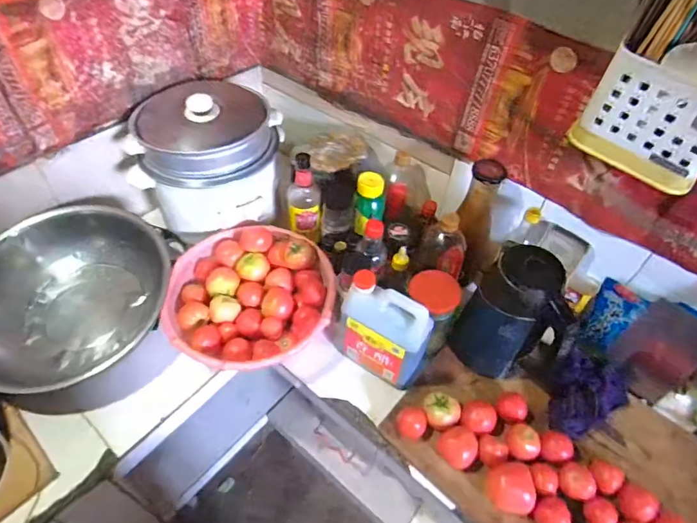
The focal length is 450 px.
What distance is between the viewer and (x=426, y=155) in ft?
3.273

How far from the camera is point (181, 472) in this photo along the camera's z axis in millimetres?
1158

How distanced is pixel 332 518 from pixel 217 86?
120.0cm

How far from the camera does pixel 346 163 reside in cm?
97.7

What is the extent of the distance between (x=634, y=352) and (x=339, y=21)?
0.889 m

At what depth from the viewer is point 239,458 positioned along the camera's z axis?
4.687 feet

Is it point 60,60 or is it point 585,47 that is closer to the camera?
point 585,47

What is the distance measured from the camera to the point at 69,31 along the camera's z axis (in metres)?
0.797

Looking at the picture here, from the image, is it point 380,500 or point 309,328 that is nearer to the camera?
point 309,328

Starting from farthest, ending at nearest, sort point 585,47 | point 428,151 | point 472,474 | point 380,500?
1. point 380,500
2. point 428,151
3. point 472,474
4. point 585,47

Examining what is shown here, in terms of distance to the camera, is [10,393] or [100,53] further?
[100,53]

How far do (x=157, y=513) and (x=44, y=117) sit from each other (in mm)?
895

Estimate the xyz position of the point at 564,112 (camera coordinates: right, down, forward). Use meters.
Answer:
(0.367, -0.254, 0.747)

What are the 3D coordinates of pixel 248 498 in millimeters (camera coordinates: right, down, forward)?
(-297, 704, 1354)

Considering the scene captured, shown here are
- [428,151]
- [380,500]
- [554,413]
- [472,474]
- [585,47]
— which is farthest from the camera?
[380,500]

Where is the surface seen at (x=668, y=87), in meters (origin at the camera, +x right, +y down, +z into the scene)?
(0.407, -0.223, 0.560)

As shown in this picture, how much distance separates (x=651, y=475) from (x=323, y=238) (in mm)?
788

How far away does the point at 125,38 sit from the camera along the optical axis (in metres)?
0.871

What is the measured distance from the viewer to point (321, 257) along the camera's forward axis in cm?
92.2

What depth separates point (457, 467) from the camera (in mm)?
755

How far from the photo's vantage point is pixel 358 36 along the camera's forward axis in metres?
0.922

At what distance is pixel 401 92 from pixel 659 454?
2.828 feet

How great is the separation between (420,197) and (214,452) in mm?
847
